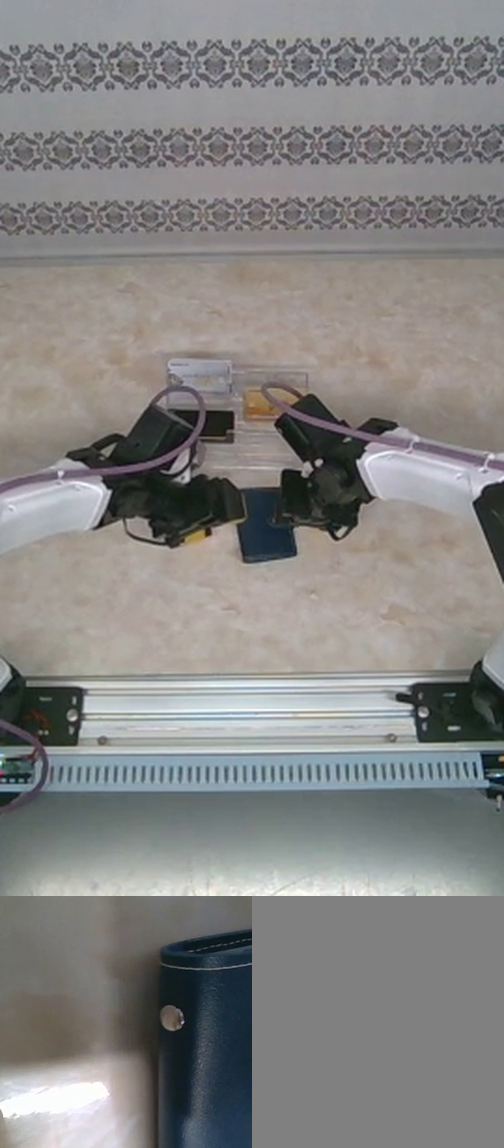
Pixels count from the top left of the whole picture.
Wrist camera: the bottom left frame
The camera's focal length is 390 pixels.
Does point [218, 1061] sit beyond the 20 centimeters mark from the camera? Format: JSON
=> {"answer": false}
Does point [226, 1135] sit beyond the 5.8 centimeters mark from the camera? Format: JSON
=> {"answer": true}
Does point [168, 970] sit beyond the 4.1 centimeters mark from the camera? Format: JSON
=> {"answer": true}
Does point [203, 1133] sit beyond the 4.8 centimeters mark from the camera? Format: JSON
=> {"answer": true}
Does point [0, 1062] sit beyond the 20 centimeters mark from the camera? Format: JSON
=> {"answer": false}
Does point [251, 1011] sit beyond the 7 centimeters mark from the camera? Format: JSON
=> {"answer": true}
